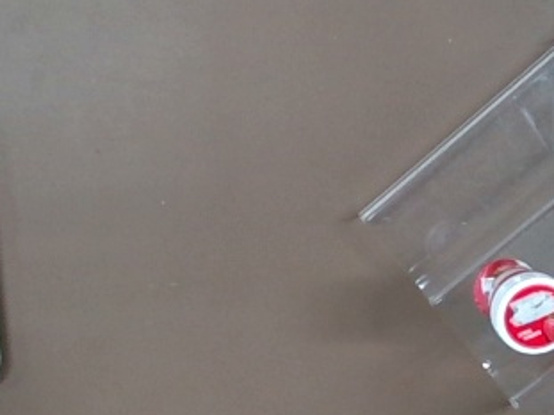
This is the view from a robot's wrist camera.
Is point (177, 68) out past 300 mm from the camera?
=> yes
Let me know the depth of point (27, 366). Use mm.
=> around 637 mm
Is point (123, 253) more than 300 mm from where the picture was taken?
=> yes
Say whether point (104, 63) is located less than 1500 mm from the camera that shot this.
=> yes
